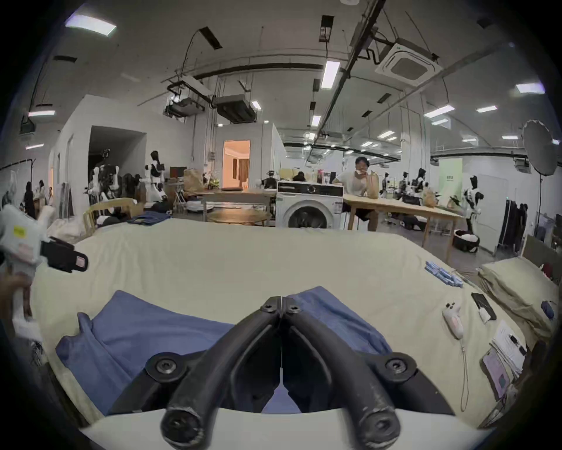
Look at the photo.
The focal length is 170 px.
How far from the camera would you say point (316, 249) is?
72cm
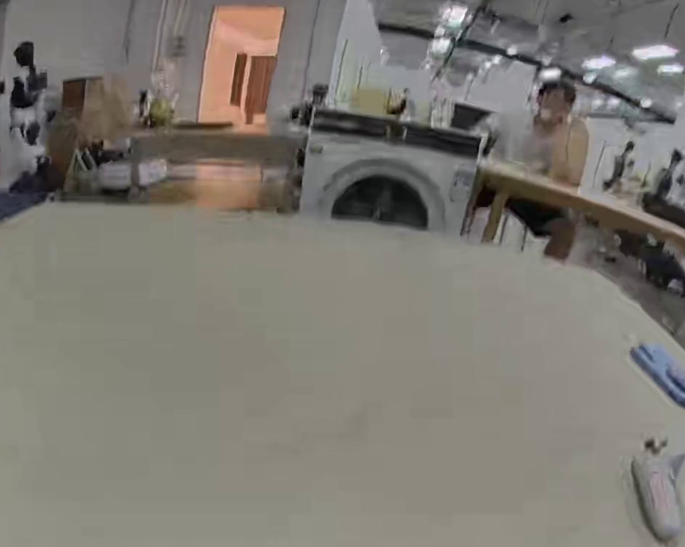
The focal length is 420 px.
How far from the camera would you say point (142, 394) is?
38cm
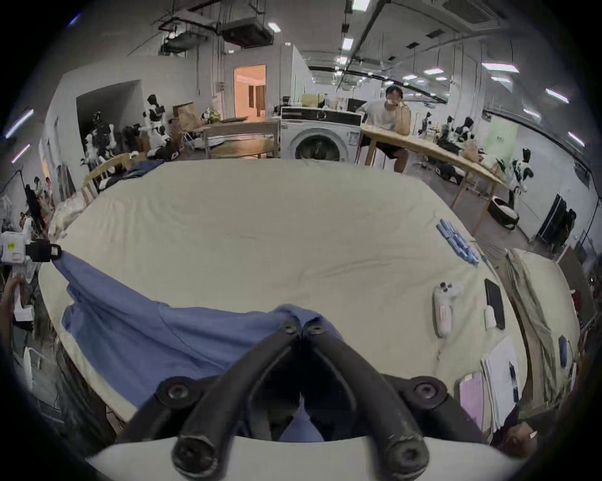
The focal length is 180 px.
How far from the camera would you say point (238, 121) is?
127cm
